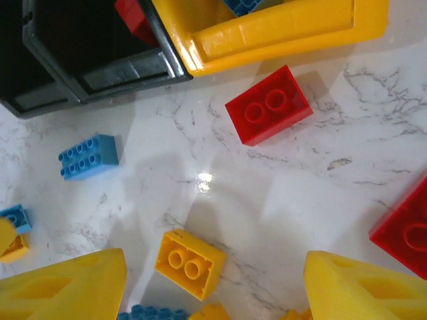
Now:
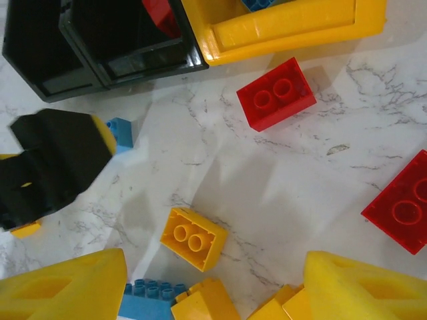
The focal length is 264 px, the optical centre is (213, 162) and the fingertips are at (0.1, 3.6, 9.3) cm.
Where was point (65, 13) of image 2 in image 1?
[28, 24]
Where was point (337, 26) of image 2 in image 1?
[334, 30]
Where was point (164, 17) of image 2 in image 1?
[139, 24]
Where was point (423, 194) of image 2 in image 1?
out of view
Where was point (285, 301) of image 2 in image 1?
out of view
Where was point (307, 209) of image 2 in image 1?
[310, 228]
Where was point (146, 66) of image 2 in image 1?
[124, 78]
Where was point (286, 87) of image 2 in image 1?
[279, 99]
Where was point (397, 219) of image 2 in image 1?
[411, 244]
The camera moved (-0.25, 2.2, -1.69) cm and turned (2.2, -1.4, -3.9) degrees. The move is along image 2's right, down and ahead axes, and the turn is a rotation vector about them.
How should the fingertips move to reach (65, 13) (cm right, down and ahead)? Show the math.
In image 1: (28, 24)
Lens distortion: small
Corrected for the turn = (28, 24) rotated by (-2.2, 1.4, 3.9) degrees = (50, 27)
Parallax in x = 50 - 65 = -15 px
Pixels from centre = 50 - 213 = -163 px
Depth = (focal length × move right - pixels from centre × move ahead) / parallax = (264 × (-0.25) - (-163) × (-1.69)) / (-15) = (-66 - 275.47) / (-15) = -341.47 / (-15) = 22.8 cm
Right of the camera ≈ -13.0 cm
Down from the camera ≈ -13.1 cm
Offset = (right, down, depth) - fingertips = (-13.0, -13.1, 22.8) - (0.1, 3.6, 9.3) = (-13.1, -16.7, 13.5) cm
Would closing now pinch that exact spot? no
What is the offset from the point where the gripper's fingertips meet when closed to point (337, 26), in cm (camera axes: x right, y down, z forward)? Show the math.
In image 1: (334, 30)
Lens distortion: small
Corrected for the turn = (334, 30) rotated by (-2.2, 1.4, 3.9) degrees = (348, 50)
Parallax in y = 50 - 26 = 24 px
Pixels from centre = 50 - 162 = -112 px
Depth = (focal length × move down - pixels from centre × move ahead) / parallax = (264 × 2.2 - (-112) × (-1.69)) / 24 = (580.8 - 189.28) / 24 = 391.52 / 24 = 16.3 cm
Right of the camera ≈ 7.8 cm
Down from the camera ≈ -8.5 cm
Offset = (right, down, depth) - fingertips = (7.8, -8.5, 16.3) - (0.1, 3.6, 9.3) = (7.7, -12.1, 7.0) cm
Would closing now pinch that exact spot? no
